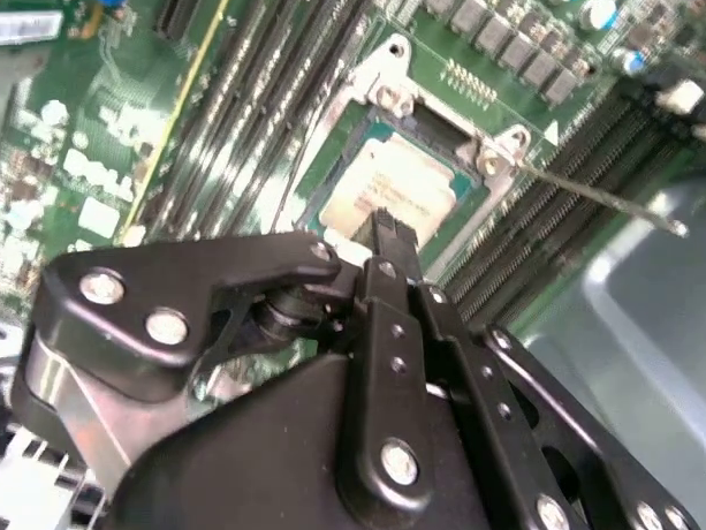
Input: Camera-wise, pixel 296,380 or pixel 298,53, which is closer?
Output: pixel 296,380
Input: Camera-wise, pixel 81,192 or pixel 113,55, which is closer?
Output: pixel 113,55
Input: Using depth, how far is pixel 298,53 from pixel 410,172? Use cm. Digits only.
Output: 5.6
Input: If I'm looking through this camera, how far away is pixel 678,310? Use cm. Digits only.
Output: 15.8
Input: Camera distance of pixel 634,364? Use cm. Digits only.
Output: 15.9
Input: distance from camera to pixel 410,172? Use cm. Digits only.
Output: 16.8
